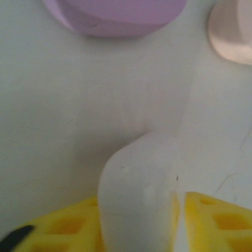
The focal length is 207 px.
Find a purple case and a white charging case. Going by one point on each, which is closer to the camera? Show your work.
Purple case: pixel (115, 16), depth ≈ 7.6 cm
White charging case: pixel (136, 178), depth ≈ 5.1 cm
Comparison: 5.1 < 7.6
Closer to the camera: white charging case
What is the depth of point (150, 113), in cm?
10.8
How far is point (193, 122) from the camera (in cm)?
12.3
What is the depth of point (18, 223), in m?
0.080
